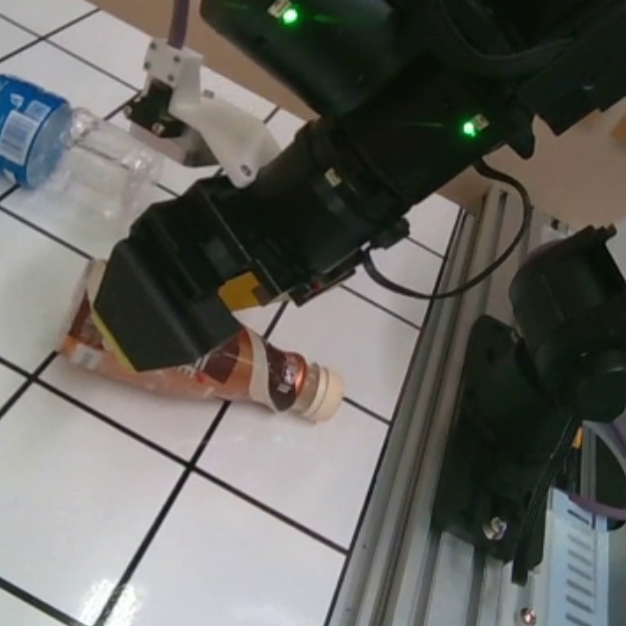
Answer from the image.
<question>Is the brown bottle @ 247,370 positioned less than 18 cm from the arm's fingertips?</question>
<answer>nope</answer>
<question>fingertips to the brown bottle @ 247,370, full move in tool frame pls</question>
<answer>left: 2.4 cm, then down: 13.0 cm, then forward: 26.5 cm</answer>
